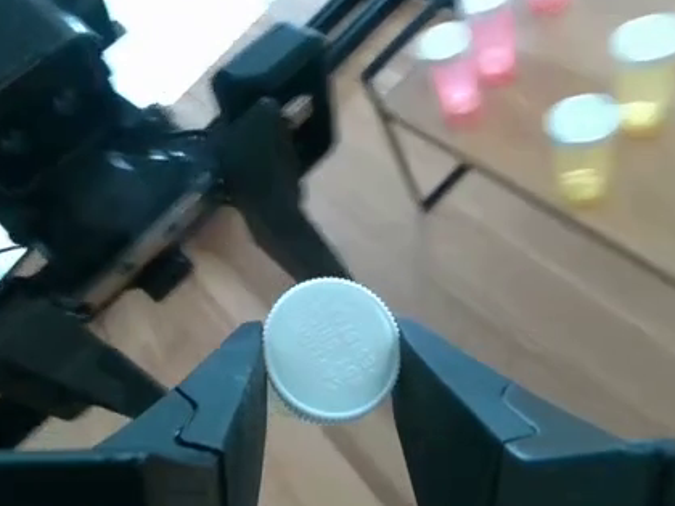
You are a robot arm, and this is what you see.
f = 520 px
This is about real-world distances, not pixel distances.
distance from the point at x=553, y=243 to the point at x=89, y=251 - 15.0 in
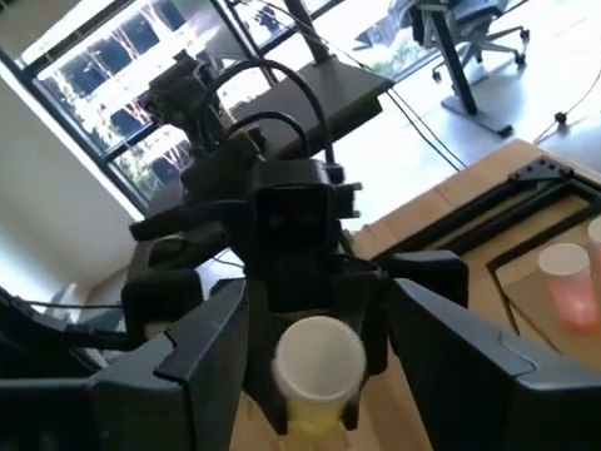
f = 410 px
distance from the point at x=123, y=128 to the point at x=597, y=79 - 129.6 in
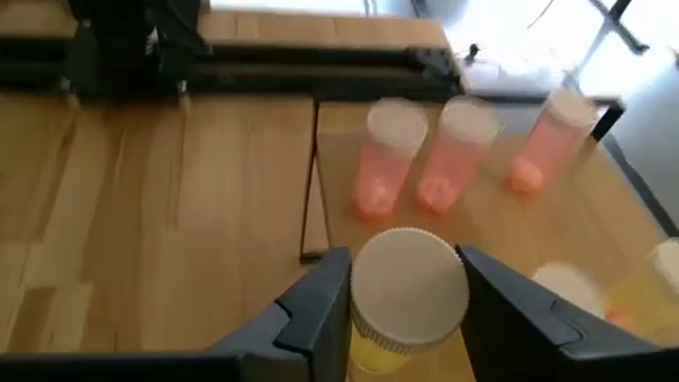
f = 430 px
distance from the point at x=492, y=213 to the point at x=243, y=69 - 14.3 in
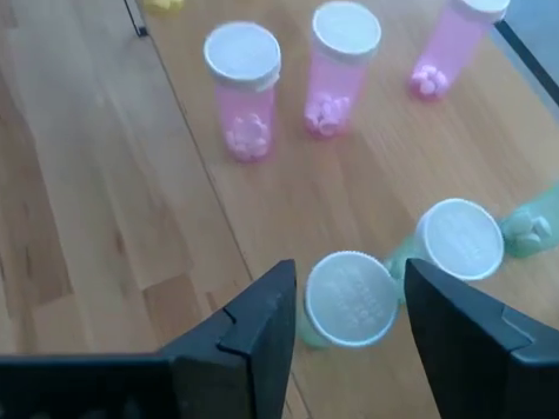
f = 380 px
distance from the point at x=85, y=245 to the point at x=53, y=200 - 1.9 in
